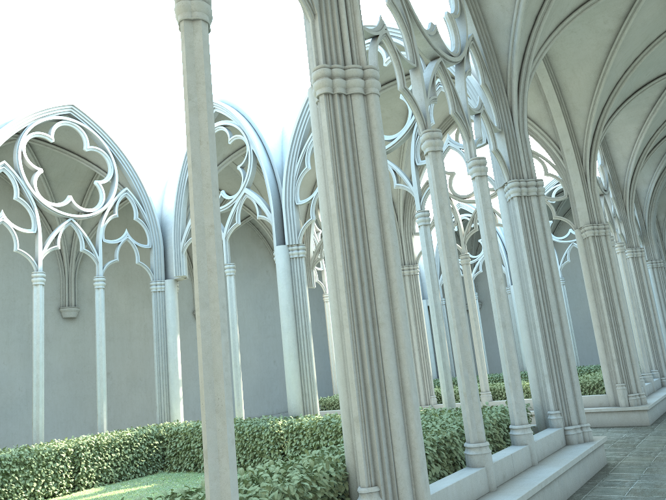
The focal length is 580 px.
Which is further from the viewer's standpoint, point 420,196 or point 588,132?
point 588,132

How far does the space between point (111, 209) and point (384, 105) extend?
8471 millimetres

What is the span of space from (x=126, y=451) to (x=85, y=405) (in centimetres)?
583

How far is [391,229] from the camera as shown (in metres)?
4.53

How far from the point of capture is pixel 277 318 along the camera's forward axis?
22.6m

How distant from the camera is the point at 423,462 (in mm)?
4181

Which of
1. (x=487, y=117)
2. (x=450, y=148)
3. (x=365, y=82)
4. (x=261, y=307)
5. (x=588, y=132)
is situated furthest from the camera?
(x=261, y=307)

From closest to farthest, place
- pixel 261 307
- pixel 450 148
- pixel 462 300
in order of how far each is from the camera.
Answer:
1. pixel 462 300
2. pixel 450 148
3. pixel 261 307

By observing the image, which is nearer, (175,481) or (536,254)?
(536,254)

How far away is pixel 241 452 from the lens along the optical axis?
391 inches

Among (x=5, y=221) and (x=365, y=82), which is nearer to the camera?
(x=365, y=82)

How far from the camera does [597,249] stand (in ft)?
39.4

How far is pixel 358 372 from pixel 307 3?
308 cm

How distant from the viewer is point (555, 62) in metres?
11.8

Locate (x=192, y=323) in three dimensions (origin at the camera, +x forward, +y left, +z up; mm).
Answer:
(19160, 4678, -2452)

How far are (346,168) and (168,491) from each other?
22.1 ft

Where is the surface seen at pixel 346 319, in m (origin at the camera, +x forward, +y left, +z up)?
(4.31, -0.10, -0.52)

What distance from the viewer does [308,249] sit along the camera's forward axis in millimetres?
16938

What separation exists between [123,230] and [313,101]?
14228mm

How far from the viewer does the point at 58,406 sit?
1504cm

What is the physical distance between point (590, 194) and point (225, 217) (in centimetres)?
1190

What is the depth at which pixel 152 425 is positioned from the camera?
1183cm

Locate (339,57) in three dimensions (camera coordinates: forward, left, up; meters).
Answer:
(4.87, -0.06, 1.62)
